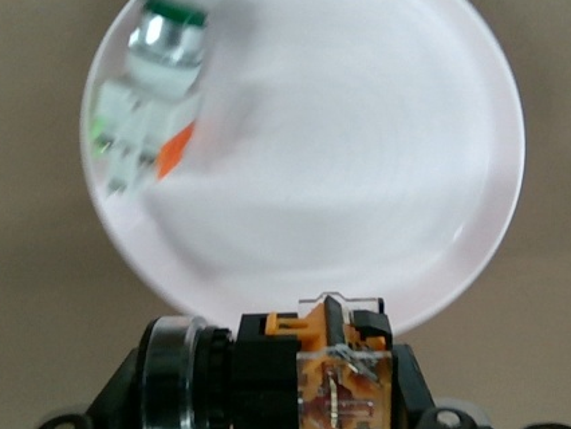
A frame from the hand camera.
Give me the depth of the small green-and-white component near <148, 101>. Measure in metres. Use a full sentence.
Measured from the camera, the small green-and-white component near <148, 101> is 0.196 metres away.

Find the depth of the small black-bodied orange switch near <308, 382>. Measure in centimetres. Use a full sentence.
The small black-bodied orange switch near <308, 382> is at a depth of 13.3 centimetres.

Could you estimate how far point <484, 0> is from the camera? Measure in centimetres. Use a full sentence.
Seen from the camera, point <484, 0> lies at a depth of 19.6 centimetres.

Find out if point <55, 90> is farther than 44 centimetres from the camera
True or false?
false

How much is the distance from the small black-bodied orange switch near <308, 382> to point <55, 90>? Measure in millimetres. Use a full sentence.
A straight line from the small black-bodied orange switch near <308, 382> to point <55, 90> would be 184 millimetres long.

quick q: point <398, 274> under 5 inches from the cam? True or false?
false

